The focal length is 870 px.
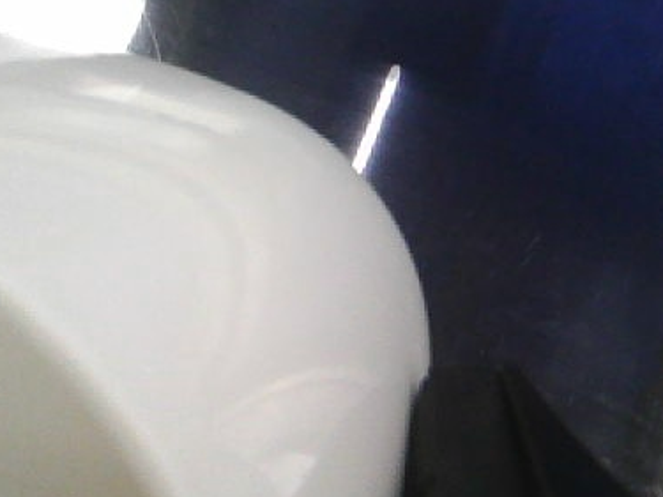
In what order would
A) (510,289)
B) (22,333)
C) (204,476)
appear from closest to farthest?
1. (204,476)
2. (22,333)
3. (510,289)

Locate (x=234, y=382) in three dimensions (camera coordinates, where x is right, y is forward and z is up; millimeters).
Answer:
(-9, 81, -12)

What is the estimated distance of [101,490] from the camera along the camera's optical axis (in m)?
0.165

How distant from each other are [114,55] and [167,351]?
0.060m

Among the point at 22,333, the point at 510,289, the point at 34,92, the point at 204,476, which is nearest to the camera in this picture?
the point at 204,476

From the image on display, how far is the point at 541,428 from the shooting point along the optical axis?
9.6cm

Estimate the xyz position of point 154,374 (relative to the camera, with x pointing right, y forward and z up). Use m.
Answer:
(-0.015, 0.076, -0.011)

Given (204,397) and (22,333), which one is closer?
(204,397)

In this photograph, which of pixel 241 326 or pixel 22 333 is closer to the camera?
pixel 241 326

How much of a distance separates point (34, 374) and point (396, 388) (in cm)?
8.8

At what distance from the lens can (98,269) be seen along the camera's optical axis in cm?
7.8

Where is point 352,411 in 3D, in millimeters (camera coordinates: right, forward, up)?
(2, 92, -17)

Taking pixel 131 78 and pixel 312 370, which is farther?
pixel 131 78

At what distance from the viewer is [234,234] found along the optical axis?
93 mm

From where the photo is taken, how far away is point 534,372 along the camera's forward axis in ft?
1.041

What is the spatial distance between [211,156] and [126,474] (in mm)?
84

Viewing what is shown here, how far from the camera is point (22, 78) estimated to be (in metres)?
0.098

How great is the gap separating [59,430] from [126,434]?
0.101 m

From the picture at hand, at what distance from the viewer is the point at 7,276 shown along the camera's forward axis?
71 millimetres

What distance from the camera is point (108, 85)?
106 mm

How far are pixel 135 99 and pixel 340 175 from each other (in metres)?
0.032

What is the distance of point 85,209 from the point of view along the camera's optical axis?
0.267 ft
